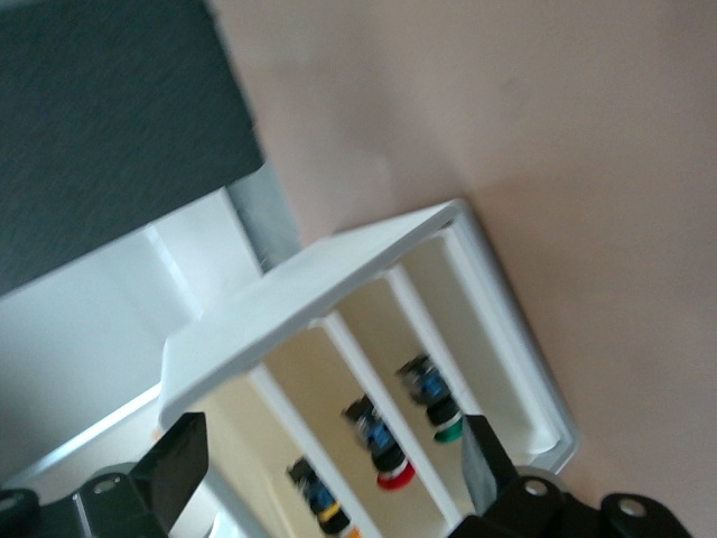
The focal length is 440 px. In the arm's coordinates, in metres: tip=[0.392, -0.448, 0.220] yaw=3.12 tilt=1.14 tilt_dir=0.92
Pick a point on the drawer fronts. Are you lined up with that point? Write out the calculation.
Drawer fronts: at (335, 336)
Spot straight below the gripper: (648, 184)
Offset right in the picture: about -0.096 m
Offset up in the picture: about -0.125 m
Picture right, in the arm's axes = (cos(yaw), sin(yaw)) = (cos(3.12), sin(3.12)) = (-1.000, 0.022)
Picture up, in the arm's axes = (-sin(yaw), cos(yaw)) = (-0.022, -1.000)
Move = offset right * picture right + offset up * picture up = -0.096 * (-1.000, 0.022) + (-0.125) * (-0.022, -1.000) = (0.099, 0.123) m
Target = tip + move = (0.392, -0.448) + (0.099, 0.123) = (0.491, -0.325) m
Distance to move = sqrt(0.099^2 + 0.123^2) = 0.158 m
Lined up (within 0.02 m)? 0.158 >= 0.02, so no
